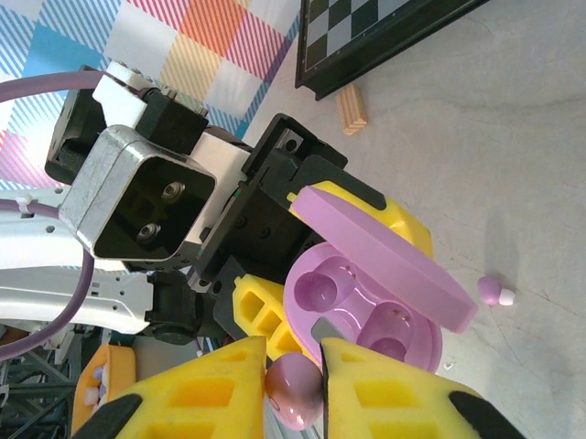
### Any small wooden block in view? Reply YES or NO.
YES

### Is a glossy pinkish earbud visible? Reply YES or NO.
YES

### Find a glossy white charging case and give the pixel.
This photo doesn't show any glossy white charging case.

